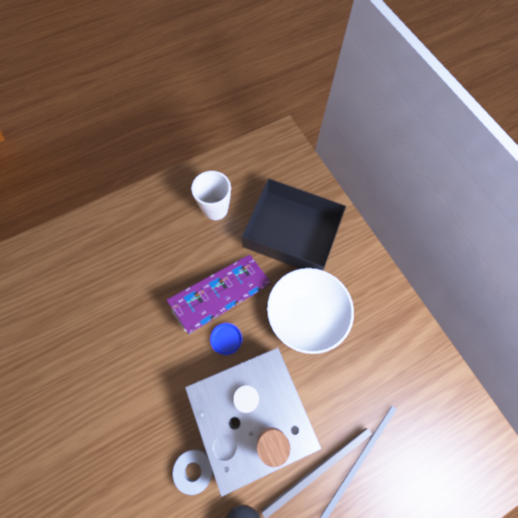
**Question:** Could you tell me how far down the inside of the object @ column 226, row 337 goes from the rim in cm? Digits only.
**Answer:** 0.9

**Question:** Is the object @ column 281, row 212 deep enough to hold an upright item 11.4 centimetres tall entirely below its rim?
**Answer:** Nope

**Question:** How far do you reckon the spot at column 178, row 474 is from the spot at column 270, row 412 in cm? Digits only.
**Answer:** 20.3

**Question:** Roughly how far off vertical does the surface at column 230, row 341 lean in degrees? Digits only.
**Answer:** 90

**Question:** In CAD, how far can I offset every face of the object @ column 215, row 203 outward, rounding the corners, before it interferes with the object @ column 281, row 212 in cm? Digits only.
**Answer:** 5.8

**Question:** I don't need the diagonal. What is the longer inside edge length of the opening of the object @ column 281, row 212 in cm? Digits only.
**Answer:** 18.2

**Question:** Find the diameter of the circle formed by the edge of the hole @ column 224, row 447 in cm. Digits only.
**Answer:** 4.1

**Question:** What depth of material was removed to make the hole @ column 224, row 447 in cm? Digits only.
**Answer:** 1.0

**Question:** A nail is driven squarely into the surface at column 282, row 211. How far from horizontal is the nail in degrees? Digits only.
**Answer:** 90

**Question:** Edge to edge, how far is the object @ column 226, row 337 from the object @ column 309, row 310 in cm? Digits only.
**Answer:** 7.0

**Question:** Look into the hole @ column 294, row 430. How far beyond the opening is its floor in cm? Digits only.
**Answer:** 1.9

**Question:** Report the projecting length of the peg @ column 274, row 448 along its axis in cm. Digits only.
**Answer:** 5.5

